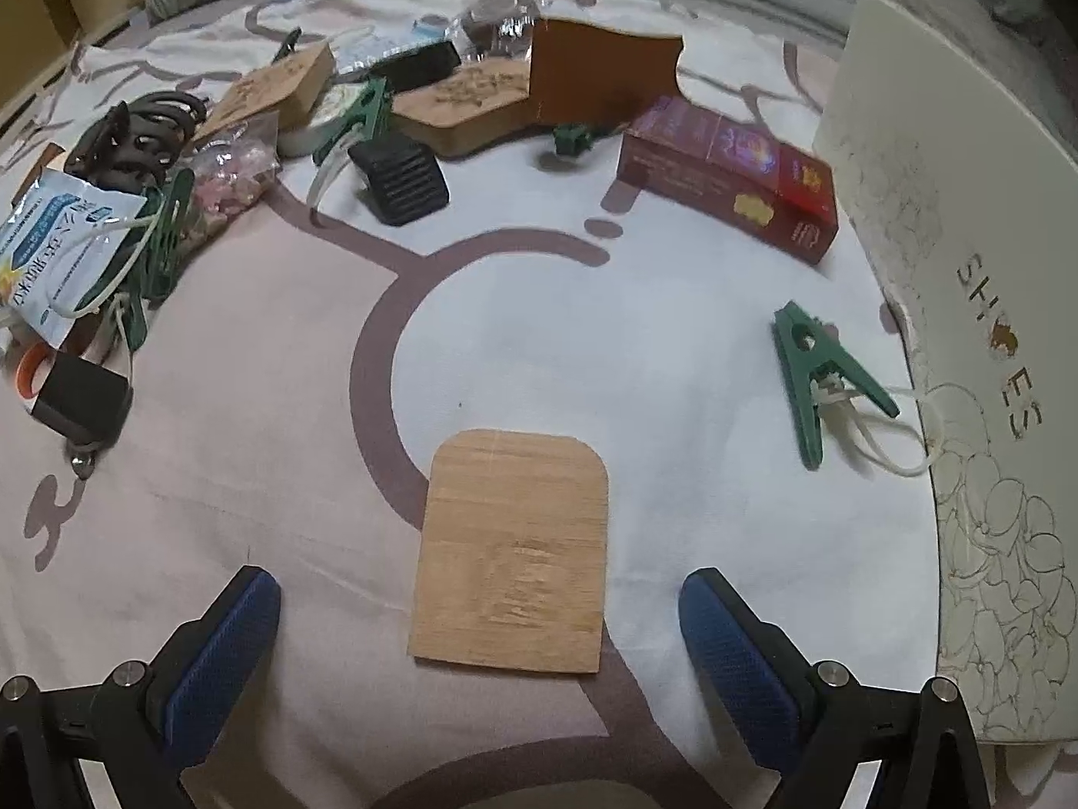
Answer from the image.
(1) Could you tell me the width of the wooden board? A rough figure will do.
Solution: 4 centimetres.
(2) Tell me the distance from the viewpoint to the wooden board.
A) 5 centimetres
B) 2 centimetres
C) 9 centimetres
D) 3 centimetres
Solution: C)
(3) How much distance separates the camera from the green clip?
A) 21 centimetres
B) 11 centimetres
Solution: B)
